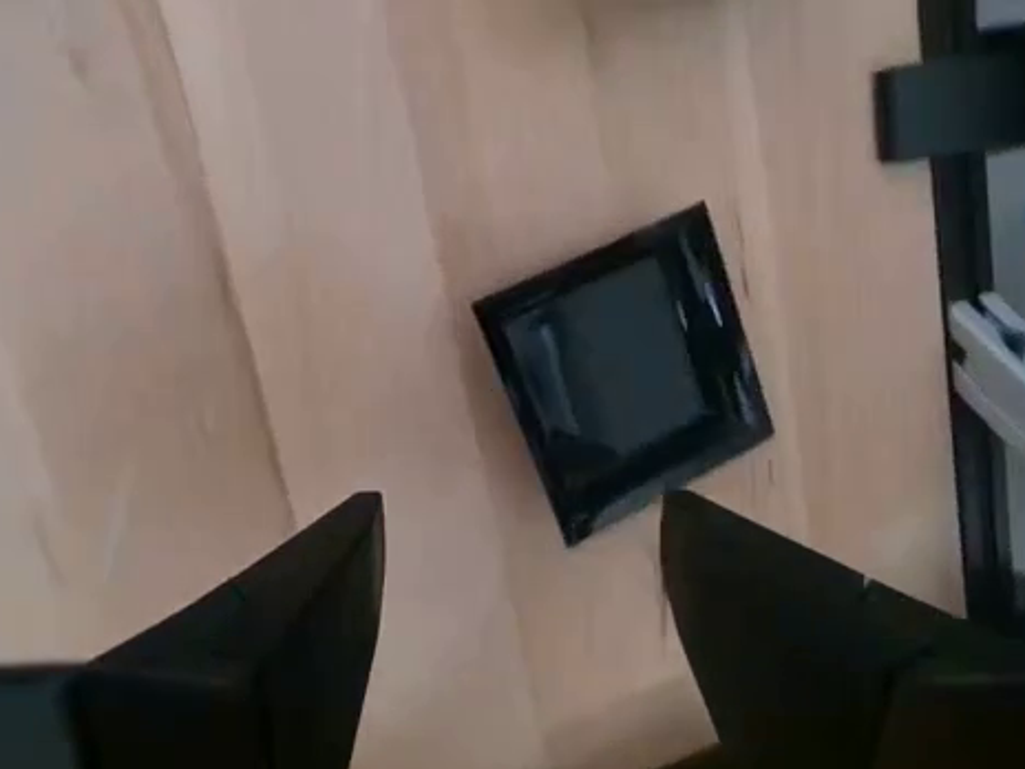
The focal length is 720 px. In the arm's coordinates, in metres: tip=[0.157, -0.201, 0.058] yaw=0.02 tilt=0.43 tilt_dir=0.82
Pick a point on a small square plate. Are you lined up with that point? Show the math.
Small square plate: pixel (628, 370)
Spot straight below the gripper: (419, 472)
Offset right in the image ≈ 0.050 m
Offset up in the image ≈ 0.024 m
Image right, in the arm's axes = (cos(yaw), sin(yaw)) = (cos(0.02), sin(0.02)) = (1.000, 0.020)
Image up, in the arm's axes = (-sin(yaw), cos(yaw)) = (-0.020, 1.000)
Move = offset right × image right + offset up × image up = 0.050 × (1.000, 0.020) + 0.024 × (-0.020, 1.000) = (0.050, 0.025) m
Target = tip + move = (0.157, -0.201) + (0.050, 0.025) = (0.207, -0.176) m
Length of the move = √(0.050² + 0.025²) = 0.056 m
Lined up (within 0.02 m)? 0.056 ≥ 0.02, so no
